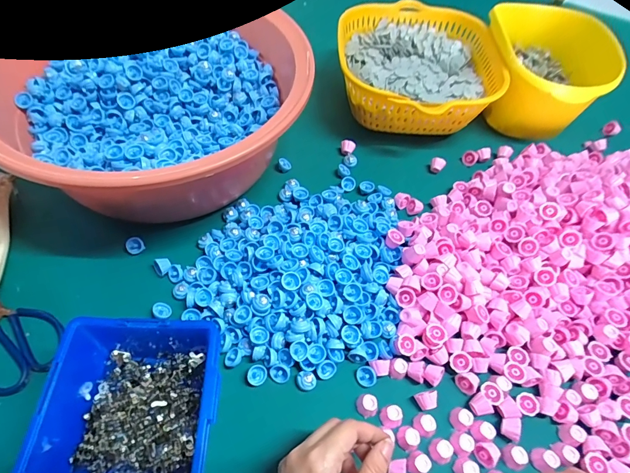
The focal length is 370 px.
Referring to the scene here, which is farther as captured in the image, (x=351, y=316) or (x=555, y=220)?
(x=555, y=220)

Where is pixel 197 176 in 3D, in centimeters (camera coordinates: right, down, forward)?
(-10.8, -5.4, 33.8)

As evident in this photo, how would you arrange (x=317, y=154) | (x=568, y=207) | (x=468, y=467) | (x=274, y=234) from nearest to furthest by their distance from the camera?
(x=468, y=467) < (x=274, y=234) < (x=568, y=207) < (x=317, y=154)

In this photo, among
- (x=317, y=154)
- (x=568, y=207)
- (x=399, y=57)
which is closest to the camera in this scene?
(x=568, y=207)

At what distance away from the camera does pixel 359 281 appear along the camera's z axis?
0.394m

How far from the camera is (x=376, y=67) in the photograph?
570mm

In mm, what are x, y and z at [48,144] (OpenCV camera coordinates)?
(-310, -106, 425)

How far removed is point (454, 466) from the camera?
0.329m

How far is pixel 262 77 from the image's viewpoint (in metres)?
0.504

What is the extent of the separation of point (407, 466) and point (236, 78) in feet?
1.591

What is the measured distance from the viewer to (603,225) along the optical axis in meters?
0.440

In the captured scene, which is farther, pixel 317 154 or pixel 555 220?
pixel 317 154

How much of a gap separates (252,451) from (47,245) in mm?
333

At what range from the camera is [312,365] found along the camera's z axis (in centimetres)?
35.9

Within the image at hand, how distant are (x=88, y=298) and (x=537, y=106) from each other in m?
0.625

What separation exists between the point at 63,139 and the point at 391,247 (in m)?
0.407

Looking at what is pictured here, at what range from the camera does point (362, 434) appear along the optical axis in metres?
0.282

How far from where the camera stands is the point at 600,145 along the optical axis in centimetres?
56.6

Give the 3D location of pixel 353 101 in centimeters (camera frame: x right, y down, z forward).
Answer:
(5.1, -18.1, 52.0)

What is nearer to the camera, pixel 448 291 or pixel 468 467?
pixel 468 467

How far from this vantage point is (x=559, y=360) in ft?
1.260

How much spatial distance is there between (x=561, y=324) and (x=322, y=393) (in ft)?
0.889

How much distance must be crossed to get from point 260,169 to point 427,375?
0.313 meters
